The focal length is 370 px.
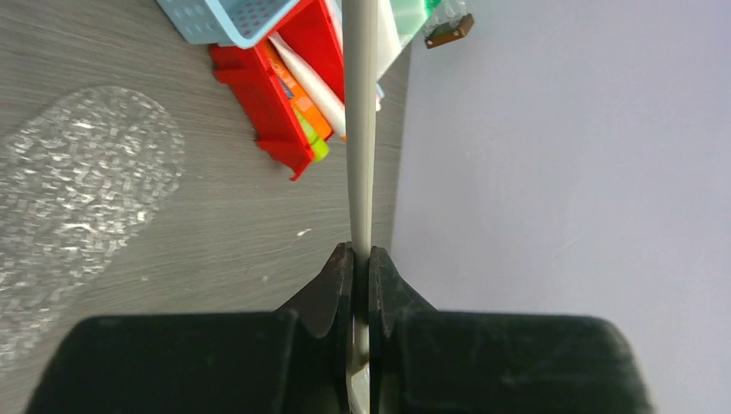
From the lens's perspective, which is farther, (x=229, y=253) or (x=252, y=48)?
(x=229, y=253)

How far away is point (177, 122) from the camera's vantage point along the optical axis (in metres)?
0.359

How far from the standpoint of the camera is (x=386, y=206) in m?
0.756

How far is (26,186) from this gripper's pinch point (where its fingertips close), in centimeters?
27.4

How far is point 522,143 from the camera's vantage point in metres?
0.682

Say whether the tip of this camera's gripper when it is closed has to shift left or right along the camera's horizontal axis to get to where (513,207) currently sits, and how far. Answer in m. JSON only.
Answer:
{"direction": "right", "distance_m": 0.279}

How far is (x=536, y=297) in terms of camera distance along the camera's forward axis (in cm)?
67.9

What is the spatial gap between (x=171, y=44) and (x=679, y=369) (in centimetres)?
81.4

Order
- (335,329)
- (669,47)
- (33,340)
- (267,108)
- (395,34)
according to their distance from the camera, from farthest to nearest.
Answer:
(669,47) > (395,34) > (267,108) > (33,340) > (335,329)

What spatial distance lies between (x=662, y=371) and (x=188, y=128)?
76.1cm

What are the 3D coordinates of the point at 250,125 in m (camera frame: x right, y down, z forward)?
(-0.134, -0.096, 0.434)

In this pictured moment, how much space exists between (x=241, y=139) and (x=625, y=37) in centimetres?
62.0

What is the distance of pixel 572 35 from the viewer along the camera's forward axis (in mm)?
635

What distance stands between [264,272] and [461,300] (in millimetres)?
431

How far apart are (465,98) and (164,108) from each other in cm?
55.6

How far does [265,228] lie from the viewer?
477 millimetres

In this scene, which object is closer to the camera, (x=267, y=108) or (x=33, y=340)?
(x=33, y=340)

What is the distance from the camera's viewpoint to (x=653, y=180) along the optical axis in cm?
58.4

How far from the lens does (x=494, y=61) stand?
2.299 feet

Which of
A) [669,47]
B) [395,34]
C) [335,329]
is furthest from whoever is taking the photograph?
[669,47]

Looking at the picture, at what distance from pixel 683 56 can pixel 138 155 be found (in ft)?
2.449

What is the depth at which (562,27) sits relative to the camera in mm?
642

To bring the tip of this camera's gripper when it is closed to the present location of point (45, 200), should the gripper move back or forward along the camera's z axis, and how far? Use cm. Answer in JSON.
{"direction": "forward", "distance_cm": 13.0}

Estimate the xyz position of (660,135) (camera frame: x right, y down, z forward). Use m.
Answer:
(0.463, -0.113, 0.578)

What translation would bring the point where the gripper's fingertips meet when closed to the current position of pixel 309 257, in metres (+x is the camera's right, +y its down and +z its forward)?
(-0.080, 0.056, 0.412)

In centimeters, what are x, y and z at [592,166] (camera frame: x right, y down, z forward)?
(38.5, -7.1, 62.7)

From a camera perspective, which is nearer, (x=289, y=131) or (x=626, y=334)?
(x=289, y=131)
